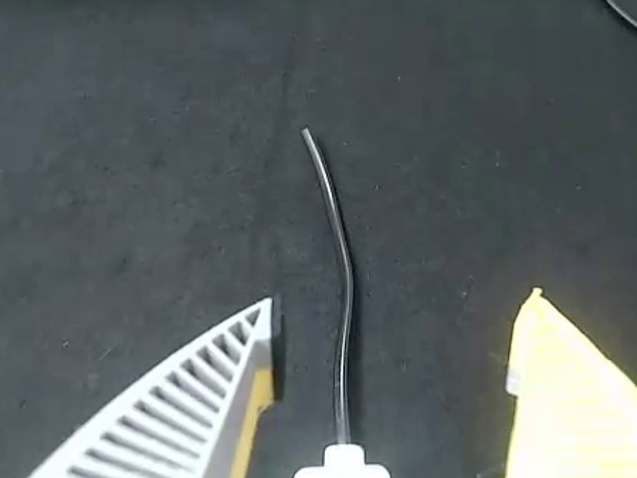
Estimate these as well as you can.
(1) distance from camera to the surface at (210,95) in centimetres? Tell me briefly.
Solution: Maybe 28.7cm.
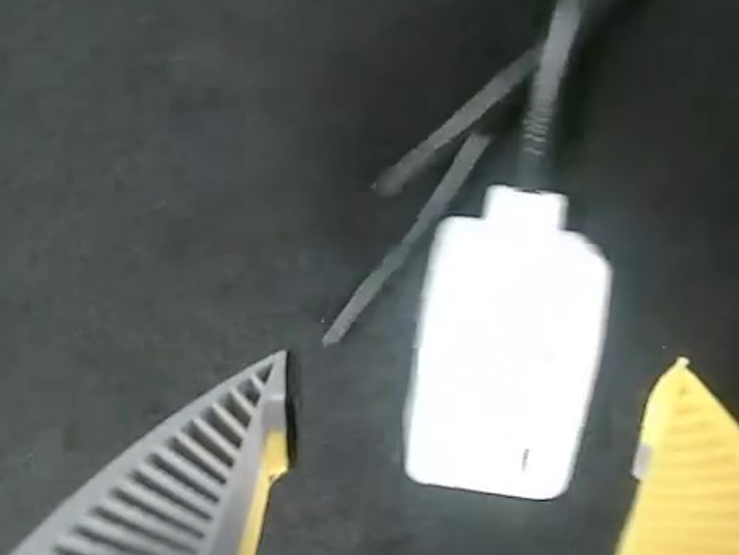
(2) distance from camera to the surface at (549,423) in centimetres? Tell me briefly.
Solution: Maybe 13.4cm.
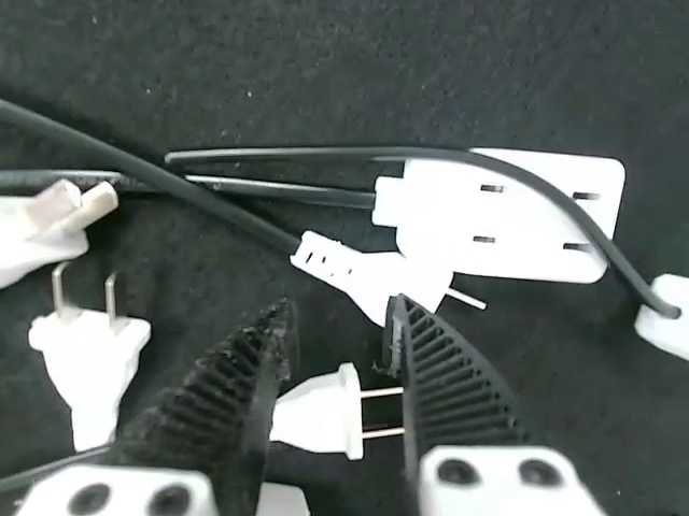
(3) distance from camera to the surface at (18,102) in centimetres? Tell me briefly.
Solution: Maybe 11.1cm.
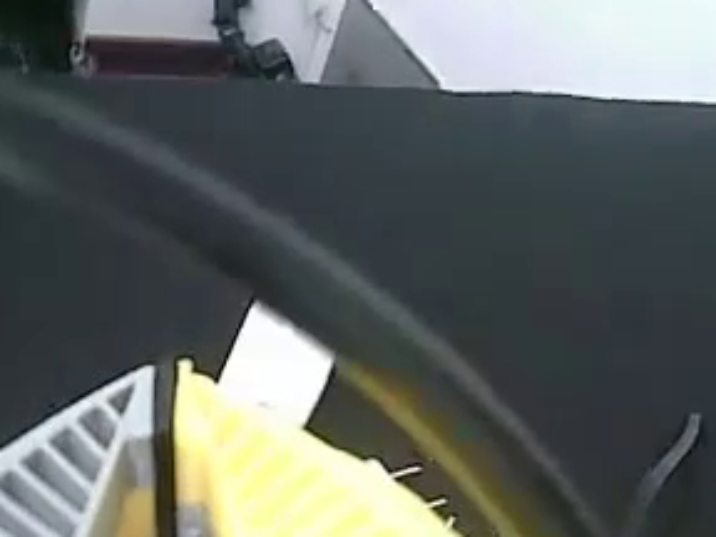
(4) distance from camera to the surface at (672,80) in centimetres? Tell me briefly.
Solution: Maybe 79.8cm.
